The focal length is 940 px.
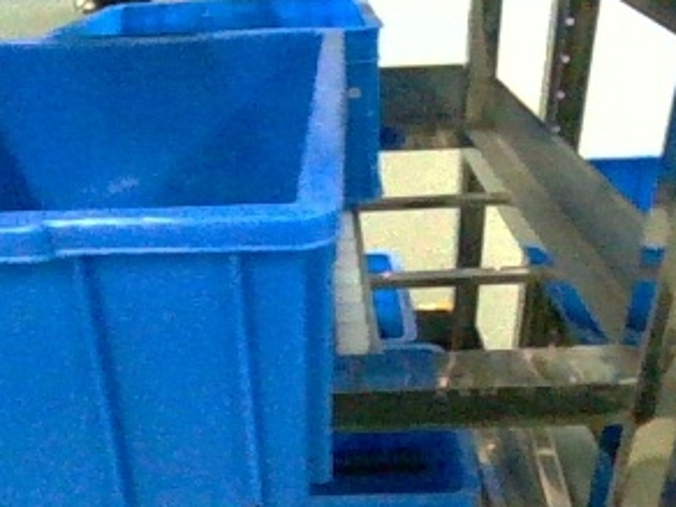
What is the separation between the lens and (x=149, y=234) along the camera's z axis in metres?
0.375

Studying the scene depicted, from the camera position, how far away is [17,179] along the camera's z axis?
33.94 inches

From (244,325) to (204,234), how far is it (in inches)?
1.83

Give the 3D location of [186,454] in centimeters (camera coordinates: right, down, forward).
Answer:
(-7.2, 9.5, 43.2)

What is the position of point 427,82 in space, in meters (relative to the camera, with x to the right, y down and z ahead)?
(0.116, -0.226, 1.275)

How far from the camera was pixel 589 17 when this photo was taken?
45.63 inches

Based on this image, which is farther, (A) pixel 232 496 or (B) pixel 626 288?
(B) pixel 626 288

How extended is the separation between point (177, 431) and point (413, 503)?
47.3 cm

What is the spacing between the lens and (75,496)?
441 millimetres

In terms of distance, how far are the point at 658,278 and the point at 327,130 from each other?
22.8cm

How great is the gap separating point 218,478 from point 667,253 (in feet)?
0.980

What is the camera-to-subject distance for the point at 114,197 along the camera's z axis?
870 mm

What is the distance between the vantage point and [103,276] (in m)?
0.391

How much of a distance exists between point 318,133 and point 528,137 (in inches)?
23.77

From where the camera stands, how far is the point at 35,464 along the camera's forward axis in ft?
1.419

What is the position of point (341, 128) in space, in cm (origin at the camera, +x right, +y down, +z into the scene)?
(0.1, -6.6, 50.4)

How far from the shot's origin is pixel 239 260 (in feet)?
1.270

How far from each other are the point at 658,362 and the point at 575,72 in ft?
2.200

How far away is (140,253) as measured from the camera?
0.386 metres

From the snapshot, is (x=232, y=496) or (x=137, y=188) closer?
(x=232, y=496)
